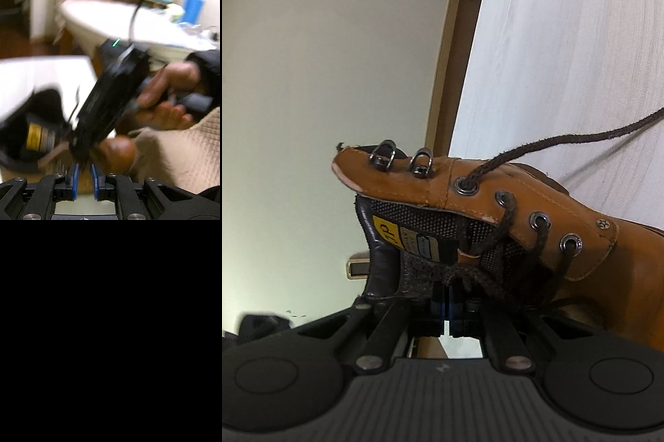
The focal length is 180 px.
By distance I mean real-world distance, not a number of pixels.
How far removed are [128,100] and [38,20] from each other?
2070 mm

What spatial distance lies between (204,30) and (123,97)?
1232 millimetres

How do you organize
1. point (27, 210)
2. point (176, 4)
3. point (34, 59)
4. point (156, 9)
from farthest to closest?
1. point (176, 4)
2. point (156, 9)
3. point (34, 59)
4. point (27, 210)

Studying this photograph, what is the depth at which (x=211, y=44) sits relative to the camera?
3.459 ft

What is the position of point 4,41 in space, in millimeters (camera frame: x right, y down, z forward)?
(-1309, -914, 1864)

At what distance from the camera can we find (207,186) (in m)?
0.67

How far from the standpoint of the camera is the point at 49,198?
0.227ft

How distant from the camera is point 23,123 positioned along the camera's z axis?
0.753ft

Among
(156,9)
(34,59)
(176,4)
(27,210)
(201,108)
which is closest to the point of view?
(27,210)

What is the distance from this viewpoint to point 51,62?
0.61 m

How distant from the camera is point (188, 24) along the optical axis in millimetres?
1066

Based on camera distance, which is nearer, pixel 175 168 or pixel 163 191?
pixel 163 191

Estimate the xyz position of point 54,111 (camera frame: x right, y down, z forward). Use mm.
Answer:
(-82, 2, 254)

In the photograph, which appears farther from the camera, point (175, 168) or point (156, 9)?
point (156, 9)

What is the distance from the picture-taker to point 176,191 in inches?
3.02

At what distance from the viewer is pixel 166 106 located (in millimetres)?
223

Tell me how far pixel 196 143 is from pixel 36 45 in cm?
196.1

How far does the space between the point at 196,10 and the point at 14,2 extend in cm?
306.7

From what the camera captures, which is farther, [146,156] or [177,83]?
[146,156]

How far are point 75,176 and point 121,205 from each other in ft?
0.14

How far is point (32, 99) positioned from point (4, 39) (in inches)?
89.94

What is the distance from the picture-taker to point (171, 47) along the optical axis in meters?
0.79

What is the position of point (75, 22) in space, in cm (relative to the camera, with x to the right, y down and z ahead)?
(-14.2, -40.1, 72.6)
